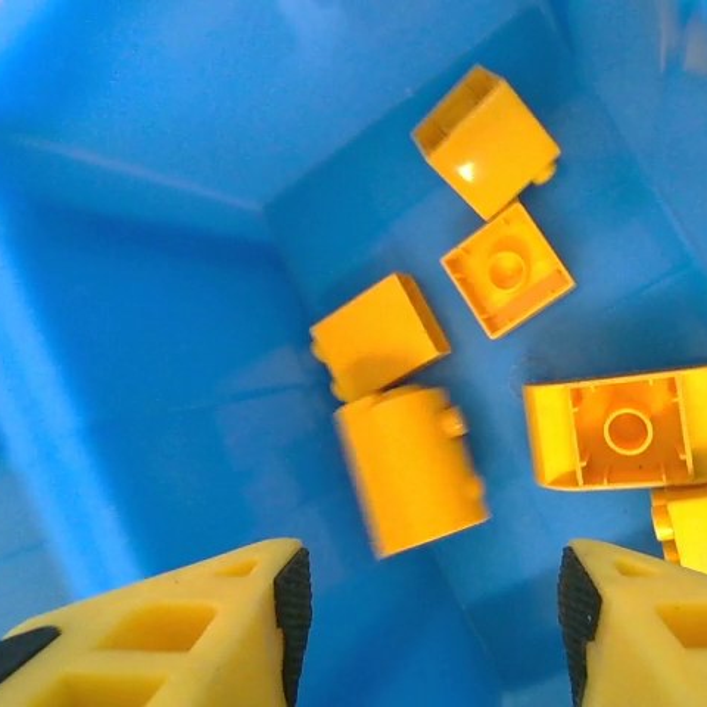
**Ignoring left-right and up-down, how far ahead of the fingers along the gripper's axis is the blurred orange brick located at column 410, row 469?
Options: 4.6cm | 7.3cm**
7.3cm

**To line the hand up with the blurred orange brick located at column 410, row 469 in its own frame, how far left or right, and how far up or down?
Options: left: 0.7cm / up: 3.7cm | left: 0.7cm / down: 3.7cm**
left: 0.7cm / down: 3.7cm

